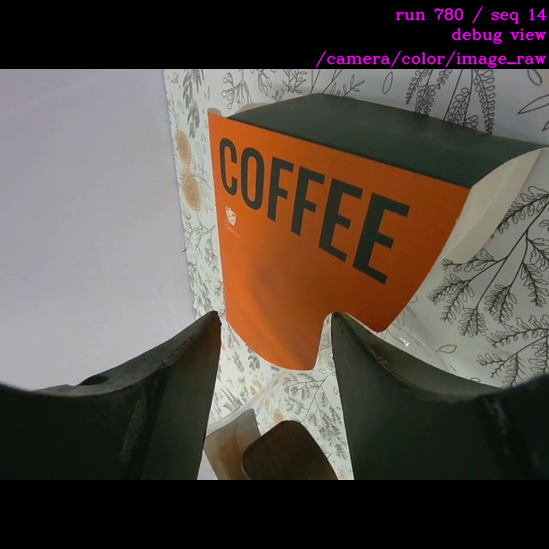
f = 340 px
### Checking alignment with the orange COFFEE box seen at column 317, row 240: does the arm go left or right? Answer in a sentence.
To bring the tool in line with the orange COFFEE box seen at column 317, row 240, nudge it right.

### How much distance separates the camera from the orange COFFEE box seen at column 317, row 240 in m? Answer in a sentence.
The distance between the lens and the orange COFFEE box seen at column 317, row 240 is 0.119m.

